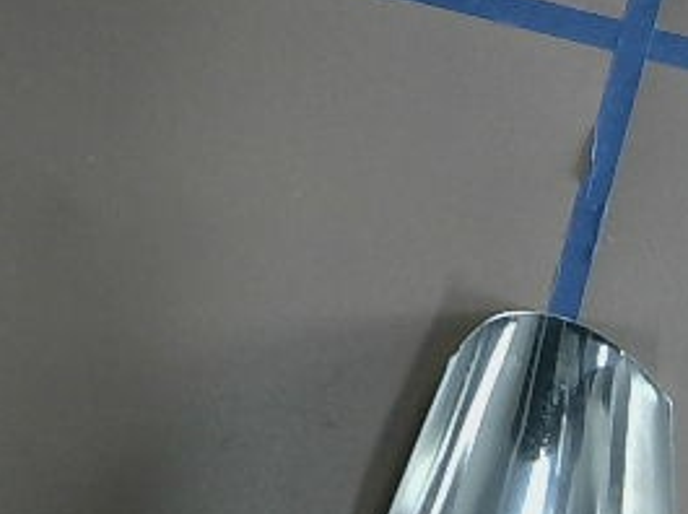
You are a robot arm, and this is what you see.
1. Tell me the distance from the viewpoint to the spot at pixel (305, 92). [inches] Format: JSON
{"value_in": 14.2}
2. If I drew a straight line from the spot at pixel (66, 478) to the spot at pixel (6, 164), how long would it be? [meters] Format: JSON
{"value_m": 0.097}
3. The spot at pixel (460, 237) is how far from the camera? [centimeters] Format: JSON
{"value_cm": 37.0}
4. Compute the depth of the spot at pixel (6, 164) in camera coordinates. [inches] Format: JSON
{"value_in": 14.2}
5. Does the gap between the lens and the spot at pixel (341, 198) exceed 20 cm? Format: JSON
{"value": true}
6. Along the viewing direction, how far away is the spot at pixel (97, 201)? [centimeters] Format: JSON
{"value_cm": 36.5}
